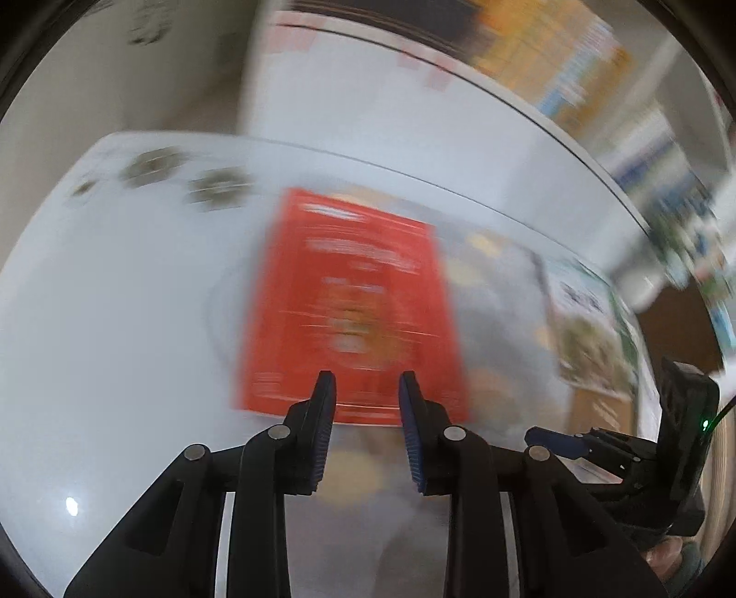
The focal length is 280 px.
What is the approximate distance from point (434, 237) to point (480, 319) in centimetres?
10.8

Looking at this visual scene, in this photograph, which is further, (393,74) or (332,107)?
(332,107)

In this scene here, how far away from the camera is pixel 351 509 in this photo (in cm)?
14.4

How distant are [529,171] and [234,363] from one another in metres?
0.453

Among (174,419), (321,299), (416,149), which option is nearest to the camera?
(174,419)

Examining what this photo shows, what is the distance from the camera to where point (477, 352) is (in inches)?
9.58

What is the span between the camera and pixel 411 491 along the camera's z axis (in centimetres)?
16.2

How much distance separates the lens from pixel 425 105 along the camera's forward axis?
278 mm

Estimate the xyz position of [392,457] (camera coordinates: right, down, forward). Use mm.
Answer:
(18, 102, 171)

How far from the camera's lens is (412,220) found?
310 mm

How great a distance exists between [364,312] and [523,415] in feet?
0.591

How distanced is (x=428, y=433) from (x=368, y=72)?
0.347 m

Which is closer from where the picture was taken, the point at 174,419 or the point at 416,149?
the point at 174,419

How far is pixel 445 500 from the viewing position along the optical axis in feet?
0.537

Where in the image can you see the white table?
(115, 322)

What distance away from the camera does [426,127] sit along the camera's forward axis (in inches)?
12.03

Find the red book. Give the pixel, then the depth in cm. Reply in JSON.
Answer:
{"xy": [349, 313], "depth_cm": 21.6}

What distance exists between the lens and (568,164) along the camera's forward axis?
1.057 ft

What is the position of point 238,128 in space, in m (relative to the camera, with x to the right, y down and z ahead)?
(-0.173, -0.240, 0.300)
